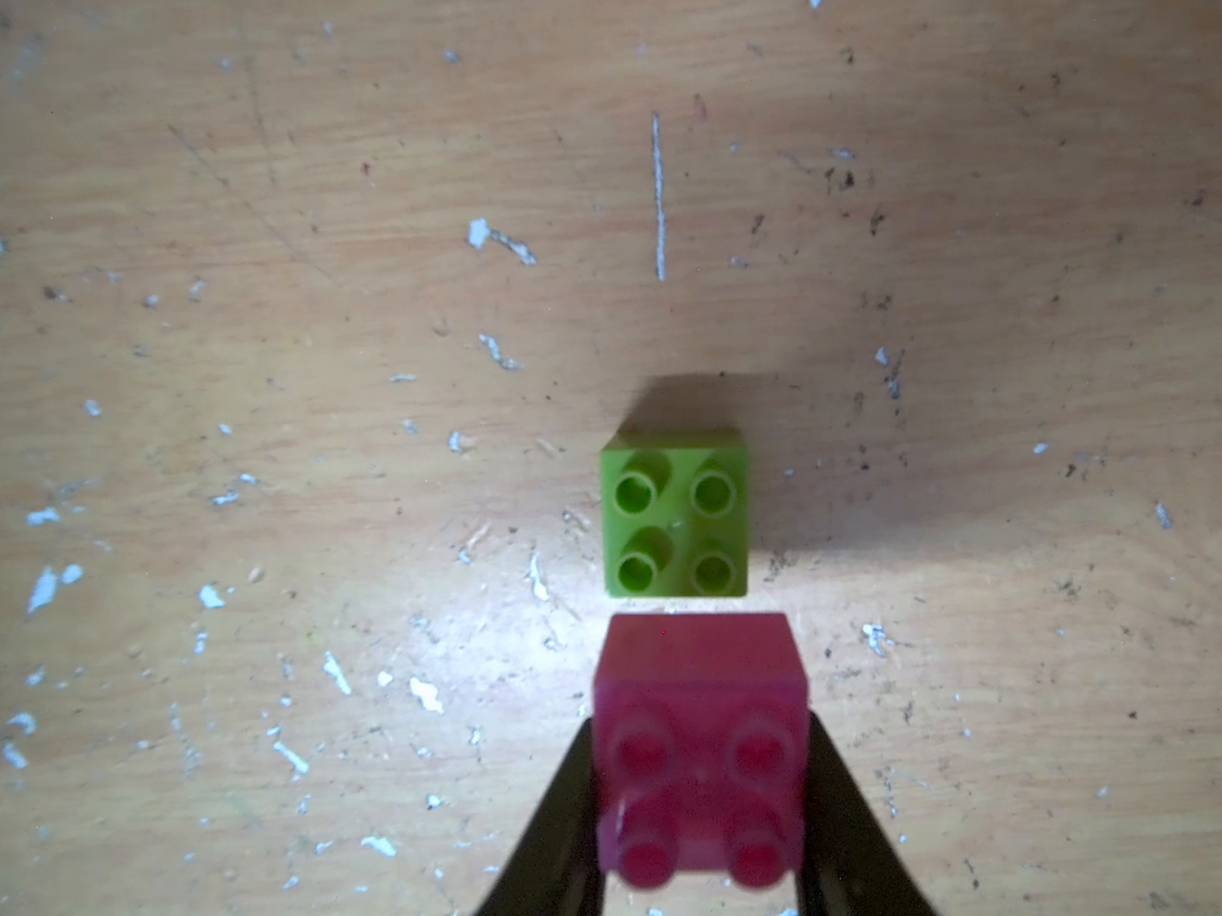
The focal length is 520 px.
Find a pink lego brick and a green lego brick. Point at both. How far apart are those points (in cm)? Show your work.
Pink lego brick: at (701, 684), depth ≈ 7.1 cm
Green lego brick: at (670, 477), depth ≈ 10.7 cm
Offset in the image plane ≈ 2.5 cm
Depth offset = 10.7 − 7.1 = 3.6 cm
Distance = √(offset in the image plane² + depth offset²) = √(2.5² + 3.6²) = 4.4 cm
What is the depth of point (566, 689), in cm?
14.1
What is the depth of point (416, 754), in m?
0.146
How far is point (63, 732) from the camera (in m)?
0.148
